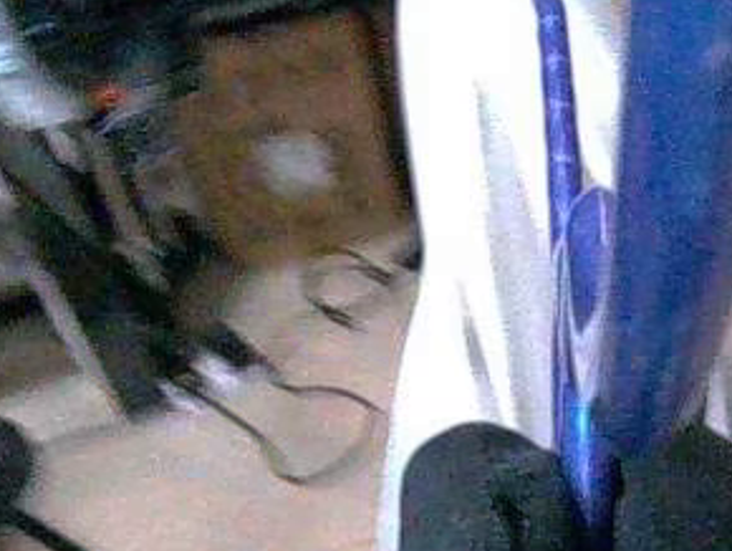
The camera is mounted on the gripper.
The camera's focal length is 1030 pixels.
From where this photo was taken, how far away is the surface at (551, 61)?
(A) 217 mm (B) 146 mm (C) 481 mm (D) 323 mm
B
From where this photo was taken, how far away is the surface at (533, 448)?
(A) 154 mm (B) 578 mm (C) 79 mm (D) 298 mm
C
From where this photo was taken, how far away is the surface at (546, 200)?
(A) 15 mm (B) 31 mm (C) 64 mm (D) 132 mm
D
